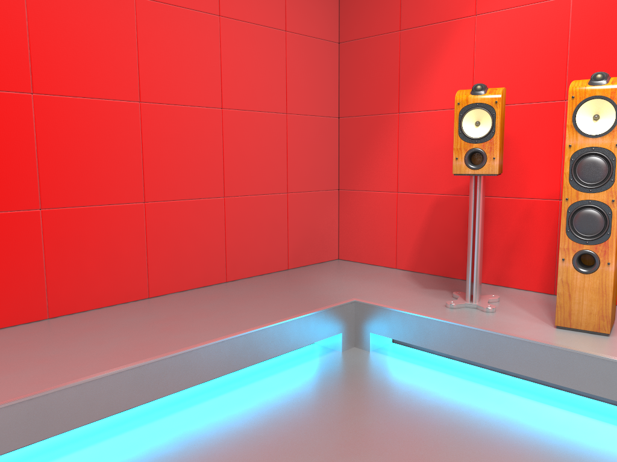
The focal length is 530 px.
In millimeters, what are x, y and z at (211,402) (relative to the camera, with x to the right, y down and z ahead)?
(-389, 688, 2137)

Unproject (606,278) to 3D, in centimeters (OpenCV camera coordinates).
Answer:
(119, 19, 213)

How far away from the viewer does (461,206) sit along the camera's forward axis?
3.13 meters

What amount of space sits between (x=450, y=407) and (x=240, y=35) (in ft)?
7.39

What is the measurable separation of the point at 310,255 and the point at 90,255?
1518mm

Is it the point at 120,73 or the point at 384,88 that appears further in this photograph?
the point at 384,88

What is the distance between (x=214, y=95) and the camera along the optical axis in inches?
117

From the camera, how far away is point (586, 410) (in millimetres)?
2055

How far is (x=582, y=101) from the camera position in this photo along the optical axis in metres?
2.10

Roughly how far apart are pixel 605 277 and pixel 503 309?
525 millimetres

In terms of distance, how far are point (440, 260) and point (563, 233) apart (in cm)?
110

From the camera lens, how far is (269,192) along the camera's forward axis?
331cm

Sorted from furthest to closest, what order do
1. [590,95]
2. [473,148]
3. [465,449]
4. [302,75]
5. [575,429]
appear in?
[302,75], [473,148], [590,95], [575,429], [465,449]

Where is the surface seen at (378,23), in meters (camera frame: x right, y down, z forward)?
(0.45, -1.33, 3.40)

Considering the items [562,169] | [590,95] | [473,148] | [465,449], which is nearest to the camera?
[465,449]

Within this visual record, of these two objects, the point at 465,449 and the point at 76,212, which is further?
the point at 76,212

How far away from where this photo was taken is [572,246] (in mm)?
2186

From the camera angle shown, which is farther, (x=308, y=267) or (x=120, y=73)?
(x=308, y=267)

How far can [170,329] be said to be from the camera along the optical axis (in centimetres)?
226

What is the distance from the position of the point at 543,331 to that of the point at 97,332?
1.86 meters

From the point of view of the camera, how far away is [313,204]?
3606mm

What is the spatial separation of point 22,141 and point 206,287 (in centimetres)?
120

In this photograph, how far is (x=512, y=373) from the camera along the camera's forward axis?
239 cm
